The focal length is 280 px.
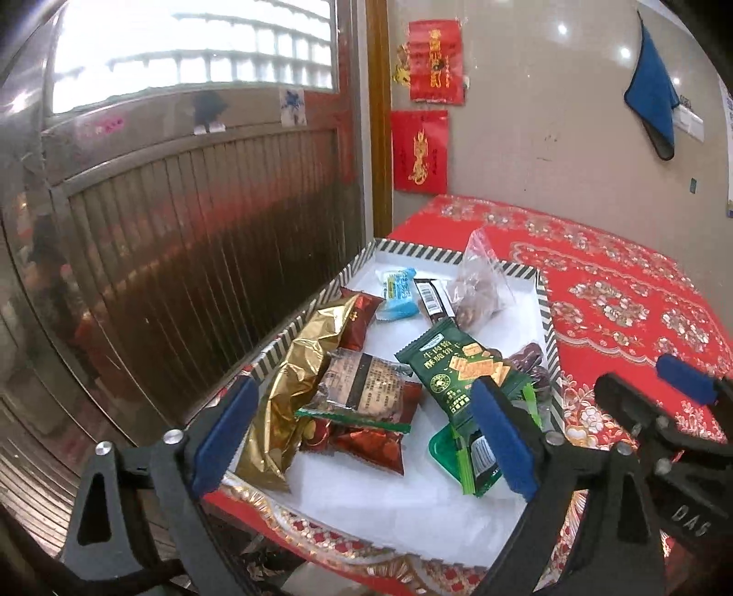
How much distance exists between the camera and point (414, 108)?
2.194ft

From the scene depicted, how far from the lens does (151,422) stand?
32.7 cm

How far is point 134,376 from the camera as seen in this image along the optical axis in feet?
0.979

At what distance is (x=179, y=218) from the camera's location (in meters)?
0.331

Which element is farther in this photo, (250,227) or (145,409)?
(250,227)

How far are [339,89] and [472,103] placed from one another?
36.2 centimetres

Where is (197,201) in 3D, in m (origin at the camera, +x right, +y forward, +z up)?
(-0.248, 0.350, 0.151)

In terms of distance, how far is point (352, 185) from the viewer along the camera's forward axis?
2.401ft

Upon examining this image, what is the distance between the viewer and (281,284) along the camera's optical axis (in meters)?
0.582

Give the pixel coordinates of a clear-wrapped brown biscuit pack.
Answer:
(367, 385)

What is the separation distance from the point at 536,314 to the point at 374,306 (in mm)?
184

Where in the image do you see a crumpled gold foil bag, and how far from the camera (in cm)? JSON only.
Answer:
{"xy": [298, 381], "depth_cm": 18.9}

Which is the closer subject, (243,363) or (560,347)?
(560,347)

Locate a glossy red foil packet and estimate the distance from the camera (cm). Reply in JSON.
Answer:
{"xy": [367, 443], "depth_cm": 16.0}

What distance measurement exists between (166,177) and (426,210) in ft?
1.727

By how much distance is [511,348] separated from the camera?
0.247 m

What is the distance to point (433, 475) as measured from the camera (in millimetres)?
155

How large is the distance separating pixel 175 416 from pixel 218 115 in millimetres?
493

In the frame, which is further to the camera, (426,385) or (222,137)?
(222,137)

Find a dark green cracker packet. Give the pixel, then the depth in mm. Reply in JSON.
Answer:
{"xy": [463, 381], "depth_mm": 161}

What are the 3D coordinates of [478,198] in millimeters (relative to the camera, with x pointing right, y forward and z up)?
(332, 725, 301)

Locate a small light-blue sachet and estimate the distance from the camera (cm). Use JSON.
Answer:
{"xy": [397, 294], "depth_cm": 29.5}
